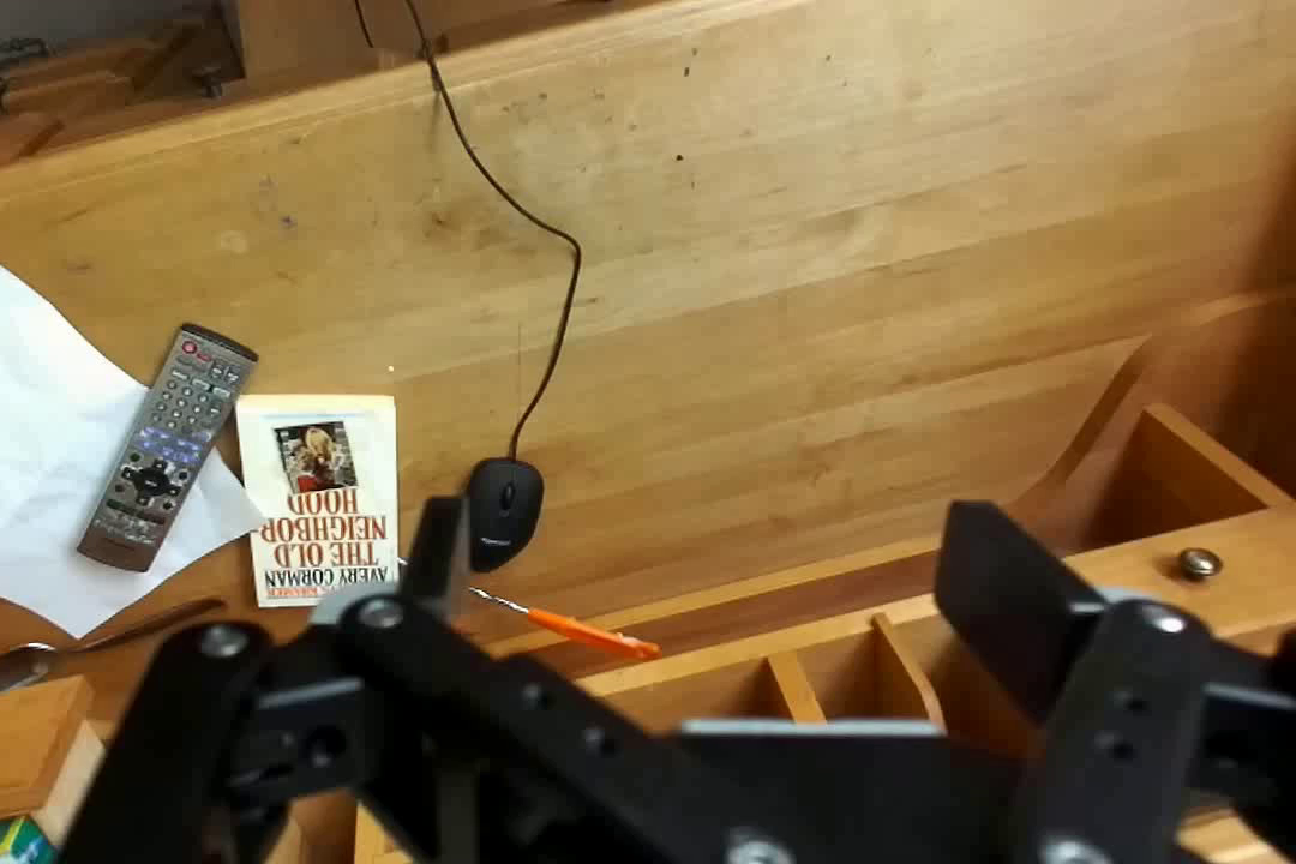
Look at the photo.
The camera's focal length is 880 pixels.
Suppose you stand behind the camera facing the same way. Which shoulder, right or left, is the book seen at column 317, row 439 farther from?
right
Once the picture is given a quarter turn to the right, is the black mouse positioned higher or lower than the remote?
lower
